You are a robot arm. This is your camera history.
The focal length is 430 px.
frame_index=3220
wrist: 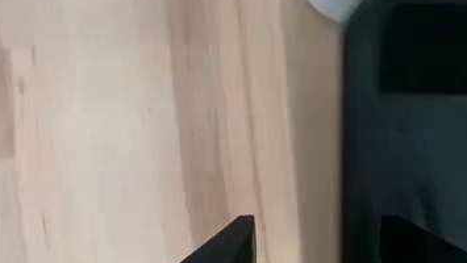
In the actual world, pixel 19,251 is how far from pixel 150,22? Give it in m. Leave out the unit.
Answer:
0.180
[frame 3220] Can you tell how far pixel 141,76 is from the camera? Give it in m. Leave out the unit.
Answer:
0.306
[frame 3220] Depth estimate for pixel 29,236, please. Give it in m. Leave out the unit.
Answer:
0.304
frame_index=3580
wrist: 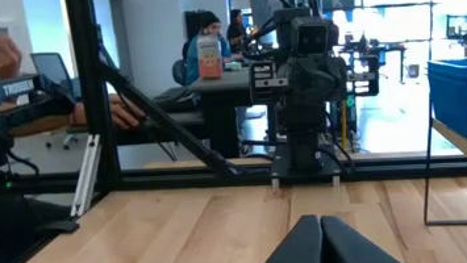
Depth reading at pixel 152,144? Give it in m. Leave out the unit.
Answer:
1.077
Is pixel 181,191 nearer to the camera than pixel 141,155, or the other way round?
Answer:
pixel 181,191
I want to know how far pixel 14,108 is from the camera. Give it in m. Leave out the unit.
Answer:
0.805
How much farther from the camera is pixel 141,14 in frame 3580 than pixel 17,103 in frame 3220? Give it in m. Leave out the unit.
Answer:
4.515
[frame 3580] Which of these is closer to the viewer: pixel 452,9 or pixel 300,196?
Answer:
pixel 300,196
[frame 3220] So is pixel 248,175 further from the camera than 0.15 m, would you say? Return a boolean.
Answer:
true
